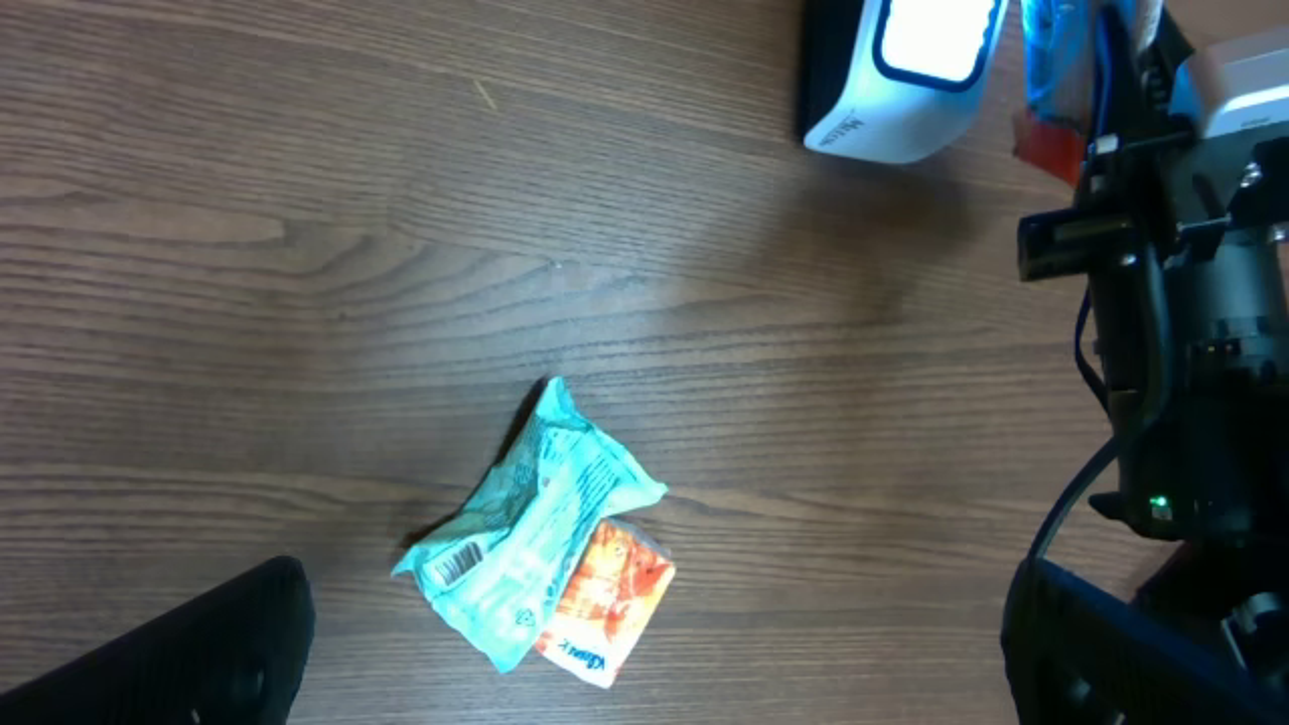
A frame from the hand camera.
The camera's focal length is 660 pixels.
- breadth of the orange packet @ column 625, row 574: 4.7 cm
- camera depth of the orange packet @ column 625, row 574: 34.1 cm
- the pale teal bag @ column 494, row 562 depth value: 32.0 cm
- d(the orange packet @ column 625, row 574, the pale teal bag @ column 494, row 562): 6.8 cm
- the orange packet @ column 625, row 574 estimated length: 8.1 cm
